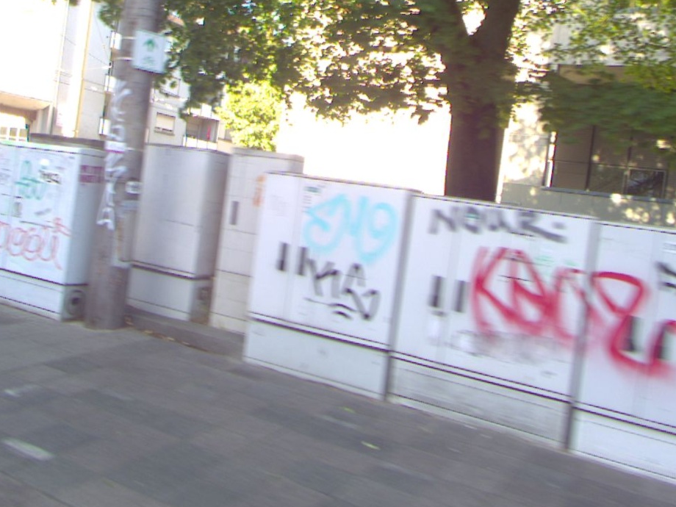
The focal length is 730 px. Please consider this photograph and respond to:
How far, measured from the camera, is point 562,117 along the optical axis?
743 cm

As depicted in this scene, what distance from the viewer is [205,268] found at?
6.28m

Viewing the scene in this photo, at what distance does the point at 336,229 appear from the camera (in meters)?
5.14

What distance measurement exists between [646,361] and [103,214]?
4.00 m

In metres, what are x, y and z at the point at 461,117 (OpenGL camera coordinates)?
(1.54, 1.65, -9.19)

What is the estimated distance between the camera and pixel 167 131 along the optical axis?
54.0m

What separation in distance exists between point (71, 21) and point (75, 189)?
4335cm

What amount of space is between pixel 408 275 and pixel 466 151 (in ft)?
15.4

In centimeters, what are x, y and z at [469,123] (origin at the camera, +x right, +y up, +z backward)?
(165, 159, -921)

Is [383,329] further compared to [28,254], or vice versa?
[28,254]

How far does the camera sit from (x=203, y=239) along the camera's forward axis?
6213 mm

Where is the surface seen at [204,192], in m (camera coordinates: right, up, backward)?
(-1.14, 0.50, -6.11)

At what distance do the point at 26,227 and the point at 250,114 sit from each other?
3002 centimetres

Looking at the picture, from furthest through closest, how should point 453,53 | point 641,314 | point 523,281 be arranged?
point 453,53
point 523,281
point 641,314

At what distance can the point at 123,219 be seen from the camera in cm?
575

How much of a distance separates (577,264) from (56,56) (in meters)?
45.3

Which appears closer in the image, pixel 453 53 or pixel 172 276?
pixel 172 276

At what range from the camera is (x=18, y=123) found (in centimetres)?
4527

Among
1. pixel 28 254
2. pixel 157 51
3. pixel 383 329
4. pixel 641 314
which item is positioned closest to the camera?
pixel 641 314

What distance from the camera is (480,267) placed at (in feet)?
15.5

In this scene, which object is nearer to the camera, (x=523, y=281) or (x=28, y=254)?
(x=523, y=281)

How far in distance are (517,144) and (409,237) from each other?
20.6 metres

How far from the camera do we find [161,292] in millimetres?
6325
